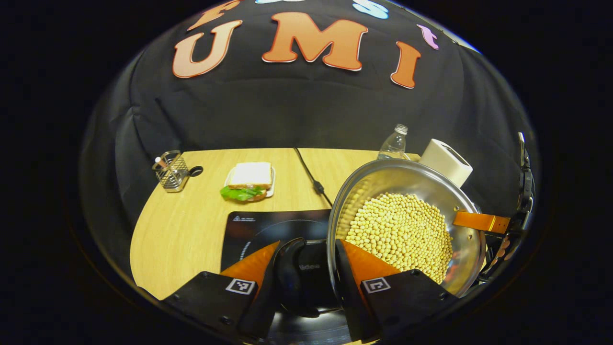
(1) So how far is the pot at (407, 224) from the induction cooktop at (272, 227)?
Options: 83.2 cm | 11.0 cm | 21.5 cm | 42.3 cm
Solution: 21.5 cm
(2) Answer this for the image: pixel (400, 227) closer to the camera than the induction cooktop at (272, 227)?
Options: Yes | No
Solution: Yes
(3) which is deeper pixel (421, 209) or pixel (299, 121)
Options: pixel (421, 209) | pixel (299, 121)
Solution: pixel (299, 121)
